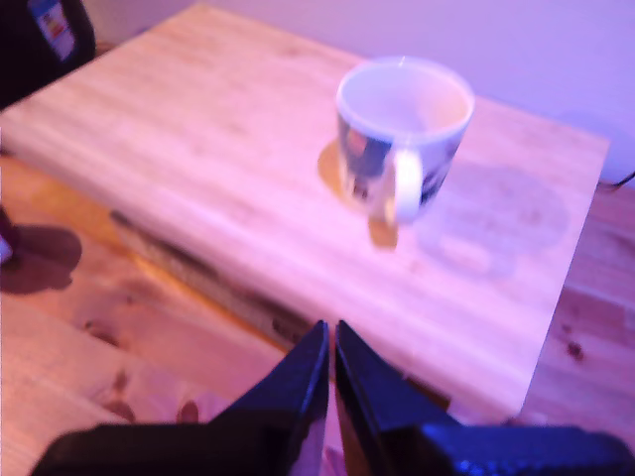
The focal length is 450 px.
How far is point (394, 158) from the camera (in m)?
0.260
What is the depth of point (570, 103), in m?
0.513
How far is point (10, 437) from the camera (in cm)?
35.7
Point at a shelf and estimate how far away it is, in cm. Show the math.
Pixel: (247, 188)
Endpoints: (21, 103), (562, 284)
Size in the image = sqrt((562 - 21)^2 + (284 - 103)^2) = 570 px
Real size: about 47.6 cm
Depth = focal length * real size / size in the image = 450 * 47.6 / 570 = 37.6 cm
